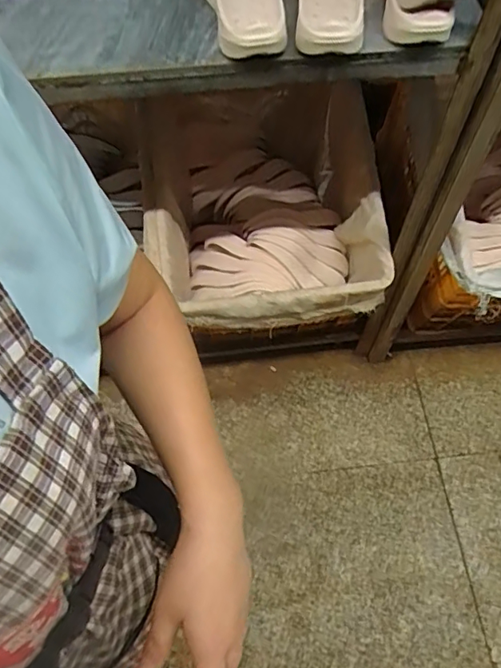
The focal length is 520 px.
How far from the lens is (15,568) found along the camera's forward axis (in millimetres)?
233

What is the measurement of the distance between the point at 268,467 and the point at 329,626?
405mm

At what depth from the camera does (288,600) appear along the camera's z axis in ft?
4.024

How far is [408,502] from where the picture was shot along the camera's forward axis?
1328 millimetres

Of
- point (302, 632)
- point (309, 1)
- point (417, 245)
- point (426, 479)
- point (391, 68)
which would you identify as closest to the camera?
point (309, 1)

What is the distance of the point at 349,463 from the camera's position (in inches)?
54.36

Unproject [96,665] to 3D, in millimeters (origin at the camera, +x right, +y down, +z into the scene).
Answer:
(-130, 281, 436)

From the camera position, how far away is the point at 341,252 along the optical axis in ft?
4.389

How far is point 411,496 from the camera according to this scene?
1334 mm

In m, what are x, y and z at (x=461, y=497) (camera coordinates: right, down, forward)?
(0.547, 0.424, 1.327)

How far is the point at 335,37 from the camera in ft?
2.042

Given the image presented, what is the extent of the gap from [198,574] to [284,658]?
993mm

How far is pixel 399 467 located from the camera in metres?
1.371

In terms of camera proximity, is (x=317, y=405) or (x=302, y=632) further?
(x=317, y=405)

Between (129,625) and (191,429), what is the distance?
20.4 centimetres

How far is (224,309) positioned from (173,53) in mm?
495

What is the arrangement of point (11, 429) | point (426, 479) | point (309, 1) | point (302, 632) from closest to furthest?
point (11, 429)
point (309, 1)
point (302, 632)
point (426, 479)

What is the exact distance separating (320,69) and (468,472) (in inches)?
43.05

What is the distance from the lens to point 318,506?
4.373ft

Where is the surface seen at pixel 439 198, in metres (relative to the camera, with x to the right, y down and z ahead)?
(0.344, -0.245, 0.943)

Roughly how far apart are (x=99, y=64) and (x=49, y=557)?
645 mm

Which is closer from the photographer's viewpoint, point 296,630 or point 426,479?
point 296,630

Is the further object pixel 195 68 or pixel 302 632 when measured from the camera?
pixel 302 632
